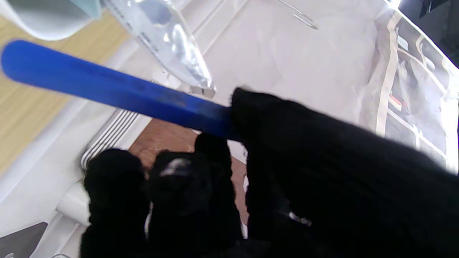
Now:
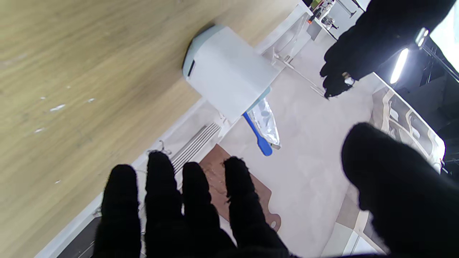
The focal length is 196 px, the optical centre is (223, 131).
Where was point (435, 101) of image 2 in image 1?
[438, 31]
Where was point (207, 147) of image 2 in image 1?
[143, 119]
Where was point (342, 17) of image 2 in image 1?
out of view
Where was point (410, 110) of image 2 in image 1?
[421, 36]
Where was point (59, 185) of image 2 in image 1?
out of view
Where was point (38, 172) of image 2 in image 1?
out of view
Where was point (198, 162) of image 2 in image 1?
[132, 140]
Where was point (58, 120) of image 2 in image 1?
out of view
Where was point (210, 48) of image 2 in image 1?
out of view
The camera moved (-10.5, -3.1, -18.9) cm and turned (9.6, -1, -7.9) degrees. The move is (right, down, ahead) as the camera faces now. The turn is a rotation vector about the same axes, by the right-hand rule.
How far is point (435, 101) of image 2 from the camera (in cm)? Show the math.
In image 1: (438, 31)
Lens distortion: too large to triangulate
Depth ≈ 258.2 cm
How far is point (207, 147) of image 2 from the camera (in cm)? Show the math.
In image 1: (143, 119)
Lens distortion: small
With the camera's turn undone = (143, 119) rotated by (-9.6, 1, 7.9) degrees = (147, 141)
Parallax in x = 147 - 207 = -60 px
Pixels from centre = 147 - 223 = -76 px
Depth = (focal length · move right - pixels from centre · move ahead) / parallax = (196 · (-10.5) - (-76) · (-18.9)) / (-60) = (-2058 - 1436.4) / (-60) = -3494.4 / (-60) = 58.2 cm
